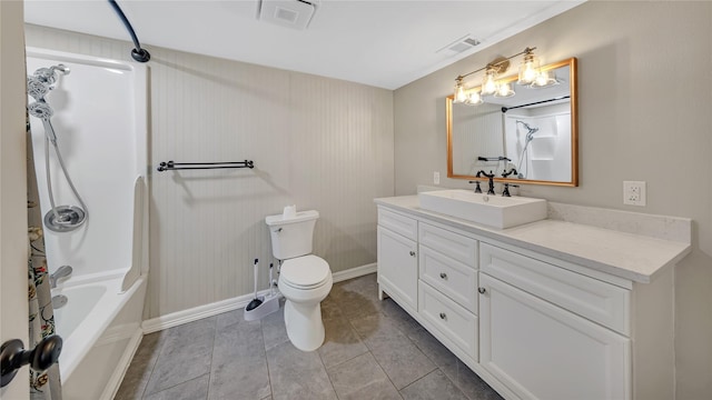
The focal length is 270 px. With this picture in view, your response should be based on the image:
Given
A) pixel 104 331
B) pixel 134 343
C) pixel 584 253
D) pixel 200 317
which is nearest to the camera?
pixel 584 253

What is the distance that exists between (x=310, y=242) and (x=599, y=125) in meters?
2.04

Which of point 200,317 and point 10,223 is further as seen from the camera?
point 200,317

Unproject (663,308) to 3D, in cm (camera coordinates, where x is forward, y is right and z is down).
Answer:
(112, 129, 45)

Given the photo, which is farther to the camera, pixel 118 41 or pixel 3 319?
pixel 118 41

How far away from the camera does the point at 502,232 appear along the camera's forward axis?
1307 millimetres

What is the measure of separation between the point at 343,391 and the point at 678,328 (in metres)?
1.59

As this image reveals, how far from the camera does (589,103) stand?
1426 mm

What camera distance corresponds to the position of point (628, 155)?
51.4 inches

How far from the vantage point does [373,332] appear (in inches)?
77.1

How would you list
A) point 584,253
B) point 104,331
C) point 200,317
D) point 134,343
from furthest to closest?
point 200,317 → point 134,343 → point 104,331 → point 584,253

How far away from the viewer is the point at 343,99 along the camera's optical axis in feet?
8.73

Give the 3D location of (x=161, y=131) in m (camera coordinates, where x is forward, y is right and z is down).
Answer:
(1.96, -1.42, -0.50)

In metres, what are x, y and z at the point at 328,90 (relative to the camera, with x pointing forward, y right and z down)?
(2.57, -0.26, -1.05)

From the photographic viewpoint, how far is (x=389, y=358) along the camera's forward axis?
171cm

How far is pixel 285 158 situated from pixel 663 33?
237 cm

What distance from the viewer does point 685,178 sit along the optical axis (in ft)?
3.77

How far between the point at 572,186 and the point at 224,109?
8.01ft

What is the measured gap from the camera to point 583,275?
1013 millimetres

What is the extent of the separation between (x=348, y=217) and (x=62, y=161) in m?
2.14

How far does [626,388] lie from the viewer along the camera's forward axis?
3.04 feet

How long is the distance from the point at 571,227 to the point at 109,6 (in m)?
2.79
